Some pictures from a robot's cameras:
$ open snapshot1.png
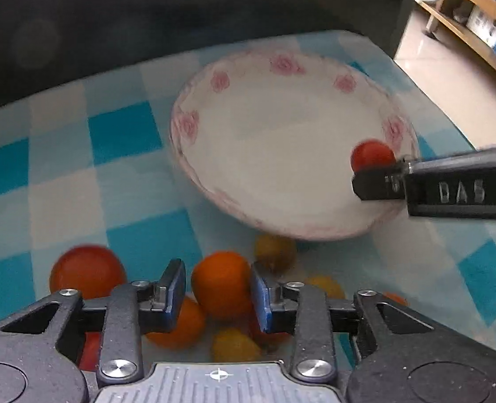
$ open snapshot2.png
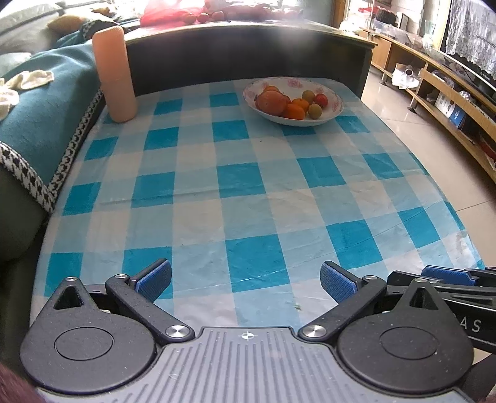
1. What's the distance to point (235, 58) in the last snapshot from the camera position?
About 42.7 centimeters.
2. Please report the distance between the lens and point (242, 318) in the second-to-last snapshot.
About 17.4 centimeters.
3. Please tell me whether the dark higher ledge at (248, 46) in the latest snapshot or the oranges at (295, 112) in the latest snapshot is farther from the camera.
The dark higher ledge.
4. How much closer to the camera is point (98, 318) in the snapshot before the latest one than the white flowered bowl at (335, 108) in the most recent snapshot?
28.2 centimeters.
